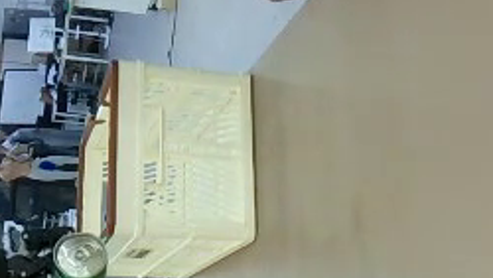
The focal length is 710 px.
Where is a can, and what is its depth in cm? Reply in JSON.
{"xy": [79, 255], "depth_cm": 72.0}
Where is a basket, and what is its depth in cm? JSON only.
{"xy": [168, 142], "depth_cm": 96.7}
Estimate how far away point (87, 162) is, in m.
1.315
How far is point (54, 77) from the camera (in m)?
5.353
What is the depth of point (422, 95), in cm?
58.9
